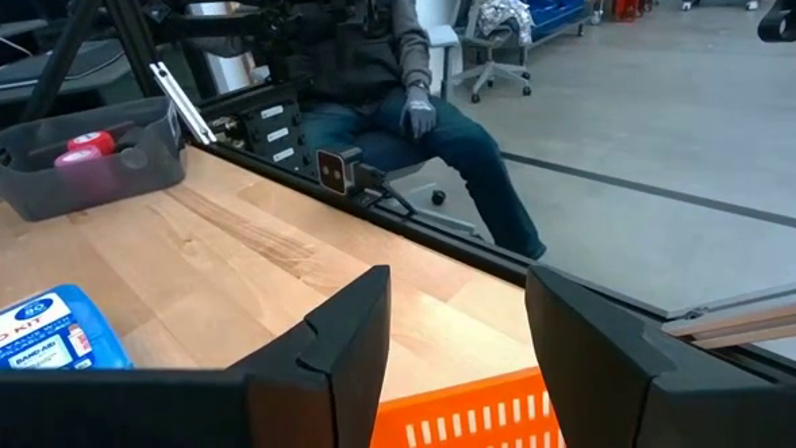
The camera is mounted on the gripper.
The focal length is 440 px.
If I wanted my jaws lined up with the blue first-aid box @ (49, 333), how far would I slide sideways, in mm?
254 mm to the left
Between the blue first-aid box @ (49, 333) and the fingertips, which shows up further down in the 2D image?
the blue first-aid box @ (49, 333)
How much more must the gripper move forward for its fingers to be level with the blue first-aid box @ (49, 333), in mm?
144 mm
